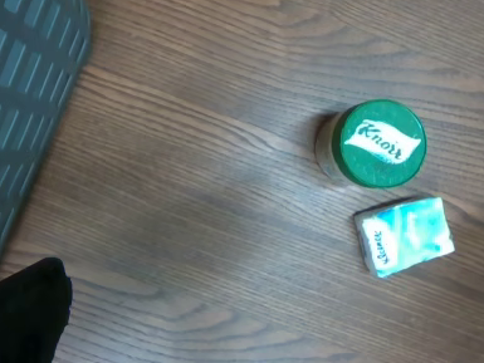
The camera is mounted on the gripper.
Input: Would a line sliding down from the top of the photo reach the green-lidded jar before the teal packet seen at column 405, row 232?
Output: Yes
Input: In OpenGL-style texture coordinates with v = 0 at the bottom of the image, which has the greater v, the green-lidded jar or the teal packet seen at column 405, row 232?
Output: The green-lidded jar
